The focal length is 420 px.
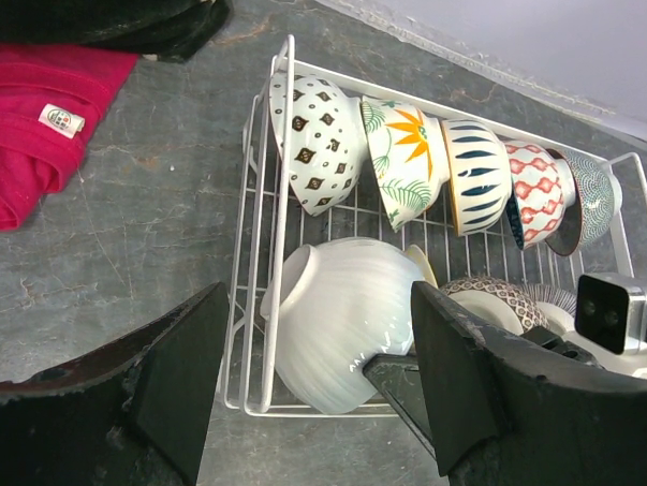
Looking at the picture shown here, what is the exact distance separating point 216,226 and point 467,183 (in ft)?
0.728

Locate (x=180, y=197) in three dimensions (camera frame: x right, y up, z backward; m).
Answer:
(-0.127, 0.040, -0.373)

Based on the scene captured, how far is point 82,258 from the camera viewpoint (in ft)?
1.077

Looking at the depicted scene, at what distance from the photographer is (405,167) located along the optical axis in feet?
1.038

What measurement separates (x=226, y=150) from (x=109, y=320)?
183 millimetres

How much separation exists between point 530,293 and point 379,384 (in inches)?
8.92

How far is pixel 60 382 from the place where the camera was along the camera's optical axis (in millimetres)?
68

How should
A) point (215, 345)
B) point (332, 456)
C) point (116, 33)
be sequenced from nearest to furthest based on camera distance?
1. point (215, 345)
2. point (116, 33)
3. point (332, 456)

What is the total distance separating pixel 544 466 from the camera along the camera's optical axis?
0.064m

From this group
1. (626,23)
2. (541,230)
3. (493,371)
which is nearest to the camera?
(493,371)

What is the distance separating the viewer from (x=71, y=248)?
1.074 feet

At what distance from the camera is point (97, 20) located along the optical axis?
0.308 metres

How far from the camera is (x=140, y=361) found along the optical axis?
0.270 ft

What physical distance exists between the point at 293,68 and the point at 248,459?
0.996 feet

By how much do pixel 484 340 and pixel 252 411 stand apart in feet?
0.598

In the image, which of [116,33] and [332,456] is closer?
[116,33]

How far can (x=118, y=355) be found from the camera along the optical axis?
85mm

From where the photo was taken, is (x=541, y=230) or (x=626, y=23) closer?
(x=541, y=230)

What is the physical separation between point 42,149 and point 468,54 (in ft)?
1.696

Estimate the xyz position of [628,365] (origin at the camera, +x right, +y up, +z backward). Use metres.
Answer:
(0.171, -0.069, -0.233)

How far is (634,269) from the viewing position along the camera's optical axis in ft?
2.031

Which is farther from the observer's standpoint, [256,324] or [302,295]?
[256,324]

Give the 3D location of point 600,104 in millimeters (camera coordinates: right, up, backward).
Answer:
(442, 221, -658)
